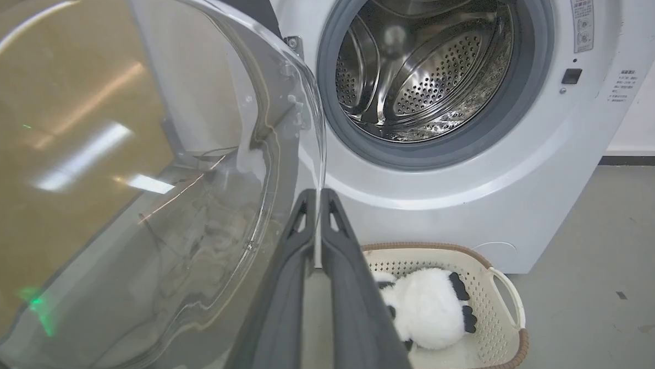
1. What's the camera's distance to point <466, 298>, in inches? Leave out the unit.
19.5
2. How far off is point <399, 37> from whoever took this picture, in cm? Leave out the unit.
69.4
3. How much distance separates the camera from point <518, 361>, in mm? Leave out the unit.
372
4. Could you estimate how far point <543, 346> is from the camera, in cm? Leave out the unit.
52.2
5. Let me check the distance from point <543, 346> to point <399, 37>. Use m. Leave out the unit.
0.770
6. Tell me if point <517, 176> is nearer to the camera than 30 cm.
no
